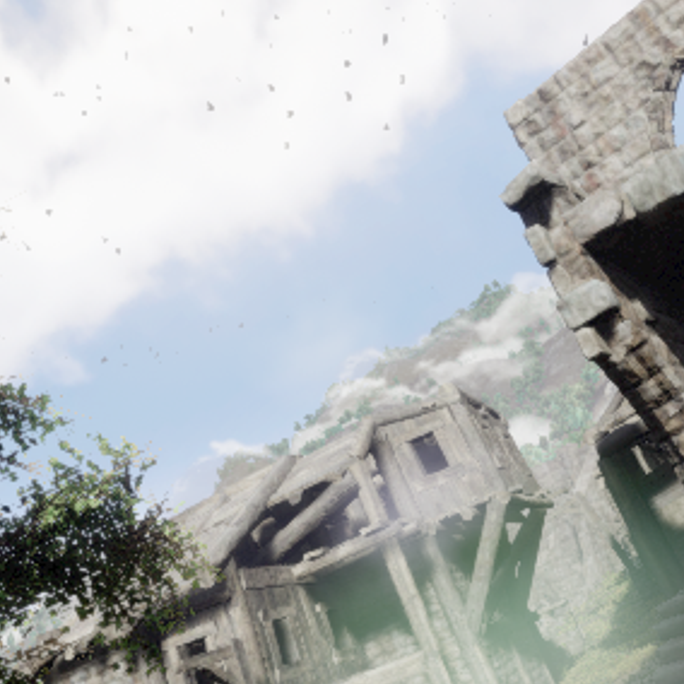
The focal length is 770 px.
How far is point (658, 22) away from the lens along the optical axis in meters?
14.0

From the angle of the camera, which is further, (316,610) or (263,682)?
(316,610)

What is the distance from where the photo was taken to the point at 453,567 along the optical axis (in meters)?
18.8

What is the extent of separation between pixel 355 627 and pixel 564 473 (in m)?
40.5

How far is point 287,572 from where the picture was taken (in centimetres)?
1668

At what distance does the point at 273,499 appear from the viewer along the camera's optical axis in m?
17.2

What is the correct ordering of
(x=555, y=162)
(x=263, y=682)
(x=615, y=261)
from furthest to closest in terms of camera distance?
(x=555, y=162) > (x=263, y=682) > (x=615, y=261)

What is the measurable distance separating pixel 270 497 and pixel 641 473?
12701 millimetres

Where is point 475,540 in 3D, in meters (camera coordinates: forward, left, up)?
(21.66, -3.87, -5.82)

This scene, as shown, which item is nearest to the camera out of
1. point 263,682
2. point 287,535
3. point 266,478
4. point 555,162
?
point 263,682

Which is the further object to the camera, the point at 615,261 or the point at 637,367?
the point at 615,261

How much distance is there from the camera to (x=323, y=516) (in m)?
16.9

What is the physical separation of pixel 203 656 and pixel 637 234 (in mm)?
9239

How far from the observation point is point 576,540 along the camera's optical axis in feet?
145

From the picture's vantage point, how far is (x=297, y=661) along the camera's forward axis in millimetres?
15282

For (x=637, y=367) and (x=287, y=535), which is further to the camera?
(x=287, y=535)

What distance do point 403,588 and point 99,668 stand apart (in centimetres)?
652

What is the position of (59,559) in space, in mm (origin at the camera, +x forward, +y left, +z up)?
(6557, 2438, -1910)

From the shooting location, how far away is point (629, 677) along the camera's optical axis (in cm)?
1615

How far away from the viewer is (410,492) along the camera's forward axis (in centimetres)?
1859

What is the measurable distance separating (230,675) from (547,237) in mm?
8945

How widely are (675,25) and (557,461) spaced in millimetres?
45840

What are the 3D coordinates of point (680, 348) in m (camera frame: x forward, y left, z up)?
(9.55, -4.23, -0.12)
